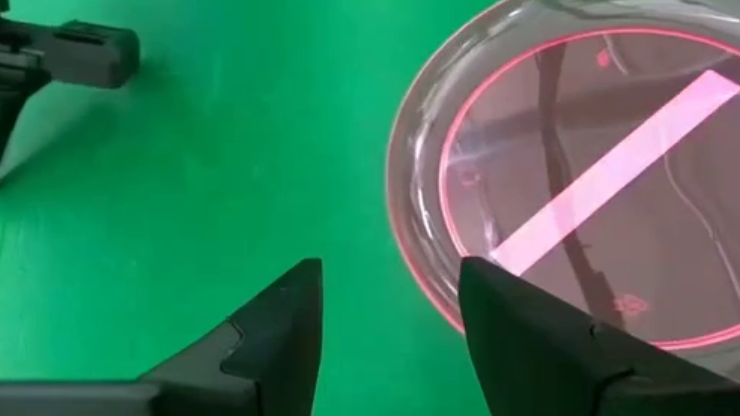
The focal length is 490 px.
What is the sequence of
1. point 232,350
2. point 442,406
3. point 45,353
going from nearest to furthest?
point 232,350 < point 442,406 < point 45,353

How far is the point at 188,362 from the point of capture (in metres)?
0.061

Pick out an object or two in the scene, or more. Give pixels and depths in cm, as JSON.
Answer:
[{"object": "pink plate", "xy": [611, 173], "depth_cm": 16.1}]

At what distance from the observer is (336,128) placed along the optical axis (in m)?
0.202

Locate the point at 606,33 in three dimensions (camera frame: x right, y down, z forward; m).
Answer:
(0.086, -0.064, 0.181)

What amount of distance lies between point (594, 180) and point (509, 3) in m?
0.084

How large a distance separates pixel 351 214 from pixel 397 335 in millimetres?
48

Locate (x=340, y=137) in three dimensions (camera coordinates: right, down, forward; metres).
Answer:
(-0.012, -0.029, 0.199)

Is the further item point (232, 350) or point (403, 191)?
point (403, 191)

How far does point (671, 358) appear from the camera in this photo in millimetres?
65

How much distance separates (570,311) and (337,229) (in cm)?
11.4

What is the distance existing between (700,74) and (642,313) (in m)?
0.085

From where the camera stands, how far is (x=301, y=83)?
0.216 metres

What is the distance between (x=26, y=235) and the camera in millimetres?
226

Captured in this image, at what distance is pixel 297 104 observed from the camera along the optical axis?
0.212 meters

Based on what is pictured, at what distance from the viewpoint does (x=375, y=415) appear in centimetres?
15.5

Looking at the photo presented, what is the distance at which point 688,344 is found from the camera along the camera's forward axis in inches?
5.52

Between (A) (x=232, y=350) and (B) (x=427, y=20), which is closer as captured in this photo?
(A) (x=232, y=350)
